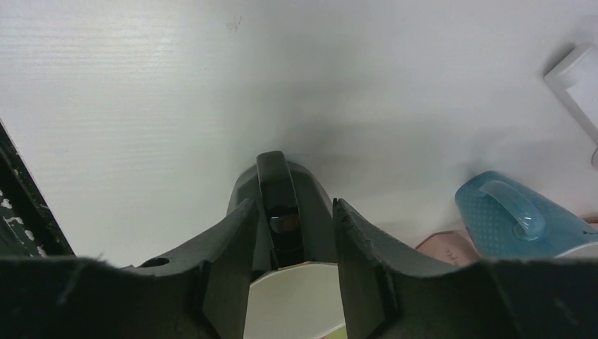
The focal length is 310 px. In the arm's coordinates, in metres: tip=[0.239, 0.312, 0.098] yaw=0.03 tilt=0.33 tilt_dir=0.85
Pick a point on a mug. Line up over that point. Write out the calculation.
Mug: pixel (520, 226)
Spot straight below the gripper: (288, 188)
Offset right in the image ≈ 0.185 m
Offset up in the image ≈ -0.075 m
Image right, in the arm's axes = (cos(yaw), sin(yaw)) = (cos(0.03), sin(0.03)) = (1.000, 0.030)
Image up, in the arm's axes = (-sin(yaw), cos(yaw)) = (-0.030, 1.000)
Move = offset right · image right + offset up · image up = 0.185 · (1.000, 0.030) + (-0.075) · (-0.030, 1.000) = (0.187, -0.069) m
Target = tip + move = (0.239, 0.312) + (0.187, -0.069) = (0.426, 0.243) m
Length of the move = √(0.187² + (-0.069)²) = 0.199 m
Already lined up (within 0.02 m)? 0.199 ≥ 0.02, so no
